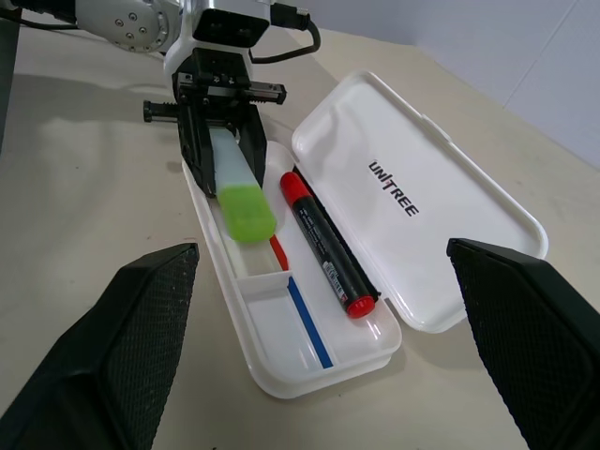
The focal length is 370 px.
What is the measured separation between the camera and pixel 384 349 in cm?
20.0

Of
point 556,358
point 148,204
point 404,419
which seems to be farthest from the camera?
point 148,204

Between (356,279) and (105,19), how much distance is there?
26.9 cm

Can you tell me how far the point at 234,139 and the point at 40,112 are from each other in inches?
5.88

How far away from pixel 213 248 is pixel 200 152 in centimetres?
6.7

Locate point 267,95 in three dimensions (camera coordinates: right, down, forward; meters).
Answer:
(-0.021, -0.098, 0.279)

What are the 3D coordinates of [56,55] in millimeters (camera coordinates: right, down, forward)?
(-222, -157, 339)

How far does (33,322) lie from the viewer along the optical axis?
170 mm

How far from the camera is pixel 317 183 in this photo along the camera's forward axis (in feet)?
0.91

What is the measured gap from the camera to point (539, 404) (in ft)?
0.21

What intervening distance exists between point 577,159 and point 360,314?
1.923ft

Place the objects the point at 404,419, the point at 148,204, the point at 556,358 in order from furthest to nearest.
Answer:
the point at 148,204 → the point at 404,419 → the point at 556,358

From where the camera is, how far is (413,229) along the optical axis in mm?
222

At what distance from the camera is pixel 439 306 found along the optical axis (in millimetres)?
204

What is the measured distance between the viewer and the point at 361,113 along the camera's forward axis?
0.27m

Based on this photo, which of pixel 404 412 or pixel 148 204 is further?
pixel 148 204

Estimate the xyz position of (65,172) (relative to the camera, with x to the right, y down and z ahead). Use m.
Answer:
(-0.152, -0.034, 0.241)

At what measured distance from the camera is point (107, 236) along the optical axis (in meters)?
0.21

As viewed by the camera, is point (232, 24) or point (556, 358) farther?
point (232, 24)

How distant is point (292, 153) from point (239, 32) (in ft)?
0.39

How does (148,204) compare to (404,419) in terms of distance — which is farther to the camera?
(148,204)

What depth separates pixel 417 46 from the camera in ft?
2.90

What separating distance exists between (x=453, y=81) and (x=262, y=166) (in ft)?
2.06
